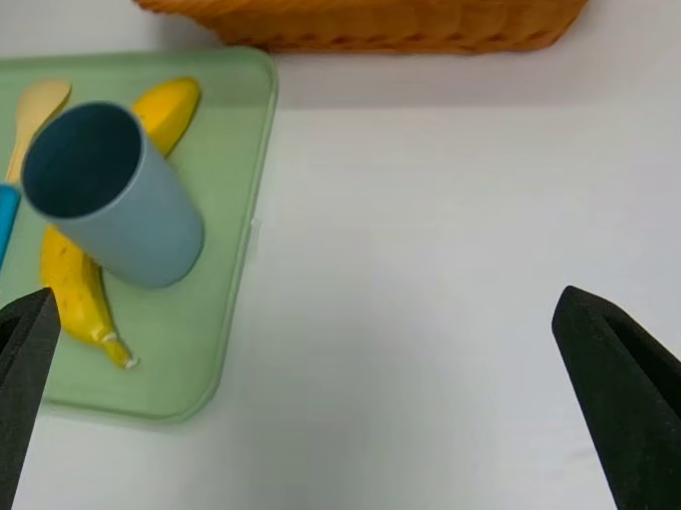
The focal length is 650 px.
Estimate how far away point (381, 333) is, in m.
0.370
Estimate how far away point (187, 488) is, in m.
0.371
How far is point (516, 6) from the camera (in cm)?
35.3
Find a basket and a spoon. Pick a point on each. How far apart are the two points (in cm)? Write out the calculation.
Basket: pixel (467, 13), depth ~ 36.6 cm
Spoon: pixel (44, 95), depth ~ 48.7 cm
Gap in the image plane ~ 27.7 cm
Depth gap = 48.7 - 36.6 = 12.1 cm
Distance = sqrt(gap in the image plane**2 + depth gap**2) = sqrt(27.7**2 + 12.1**2) = 30.2 cm
